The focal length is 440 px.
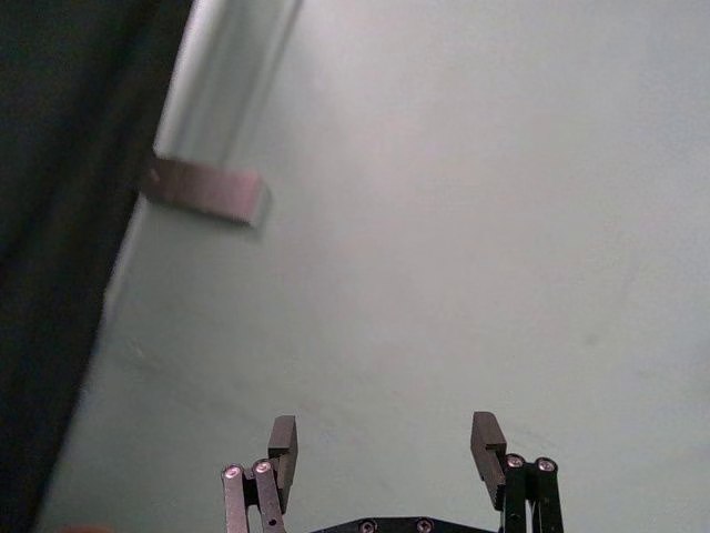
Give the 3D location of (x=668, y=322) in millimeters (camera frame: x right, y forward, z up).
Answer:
(446, 614, -79)

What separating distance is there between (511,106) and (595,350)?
1.339 ft

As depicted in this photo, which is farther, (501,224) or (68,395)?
(68,395)

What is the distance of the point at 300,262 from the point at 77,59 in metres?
0.521

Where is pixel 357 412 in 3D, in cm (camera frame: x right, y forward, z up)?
(0.6, 70.4, -23.4)

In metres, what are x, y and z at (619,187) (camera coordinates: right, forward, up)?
(0.404, 0.659, 0.122)

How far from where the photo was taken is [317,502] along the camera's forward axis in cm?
69.6

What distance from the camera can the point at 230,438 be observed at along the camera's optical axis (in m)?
0.752

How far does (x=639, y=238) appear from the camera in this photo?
2.105 feet

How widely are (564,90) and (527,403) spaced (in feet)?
1.636

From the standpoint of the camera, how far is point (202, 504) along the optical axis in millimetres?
744

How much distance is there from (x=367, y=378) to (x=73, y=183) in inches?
24.94

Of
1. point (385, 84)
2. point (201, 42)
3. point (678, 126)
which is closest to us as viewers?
point (678, 126)

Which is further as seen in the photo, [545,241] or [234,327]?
[234,327]

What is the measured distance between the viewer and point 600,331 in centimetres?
63.4

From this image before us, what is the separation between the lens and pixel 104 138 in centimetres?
81.1

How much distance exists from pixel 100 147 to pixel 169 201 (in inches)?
6.27

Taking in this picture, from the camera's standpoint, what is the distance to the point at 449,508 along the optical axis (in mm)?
645

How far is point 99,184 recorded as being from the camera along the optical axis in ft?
2.676

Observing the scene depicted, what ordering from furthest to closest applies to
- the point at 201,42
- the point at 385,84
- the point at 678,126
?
1. the point at 201,42
2. the point at 385,84
3. the point at 678,126

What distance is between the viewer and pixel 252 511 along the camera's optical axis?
717mm

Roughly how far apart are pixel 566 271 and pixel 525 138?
0.739ft

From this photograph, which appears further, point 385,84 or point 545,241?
point 385,84
